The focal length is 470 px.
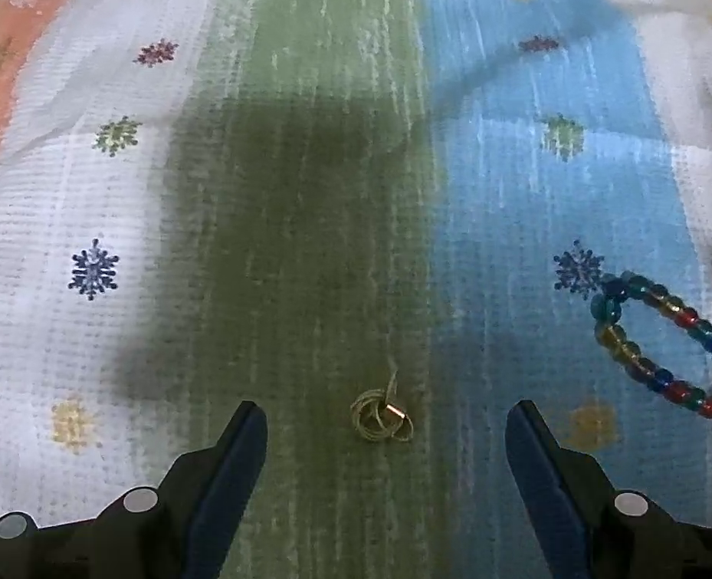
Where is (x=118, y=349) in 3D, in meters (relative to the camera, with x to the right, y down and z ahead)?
(-0.085, 0.021, 0.152)

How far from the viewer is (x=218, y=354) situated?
0.502ft

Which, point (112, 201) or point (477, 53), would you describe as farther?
point (477, 53)

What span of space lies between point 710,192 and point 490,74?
11.8cm

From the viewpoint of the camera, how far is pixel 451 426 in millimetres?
147

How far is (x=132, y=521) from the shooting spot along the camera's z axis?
0.226ft

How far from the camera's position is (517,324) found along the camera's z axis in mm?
159

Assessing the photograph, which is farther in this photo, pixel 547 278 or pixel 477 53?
pixel 477 53

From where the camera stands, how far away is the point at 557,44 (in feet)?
0.642

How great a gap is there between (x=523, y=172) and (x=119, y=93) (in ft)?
0.602

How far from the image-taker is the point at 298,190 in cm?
17.3

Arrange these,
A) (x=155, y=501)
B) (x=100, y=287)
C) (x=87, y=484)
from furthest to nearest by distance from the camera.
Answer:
(x=100, y=287)
(x=87, y=484)
(x=155, y=501)

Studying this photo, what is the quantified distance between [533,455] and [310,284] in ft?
0.312

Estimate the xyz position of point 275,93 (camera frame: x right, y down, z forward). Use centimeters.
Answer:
(-3.5, -8.3, 18.7)

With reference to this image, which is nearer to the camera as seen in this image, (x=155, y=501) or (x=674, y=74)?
(x=155, y=501)

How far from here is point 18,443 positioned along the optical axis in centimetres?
13.9

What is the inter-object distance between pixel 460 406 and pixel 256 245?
0.090m

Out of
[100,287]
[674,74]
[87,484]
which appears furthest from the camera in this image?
[674,74]

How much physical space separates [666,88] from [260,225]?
0.209 m

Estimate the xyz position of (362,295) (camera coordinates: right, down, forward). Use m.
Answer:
(0.002, 0.002, 0.161)

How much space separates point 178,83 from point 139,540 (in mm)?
188

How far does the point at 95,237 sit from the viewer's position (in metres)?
0.164

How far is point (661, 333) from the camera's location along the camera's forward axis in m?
0.156
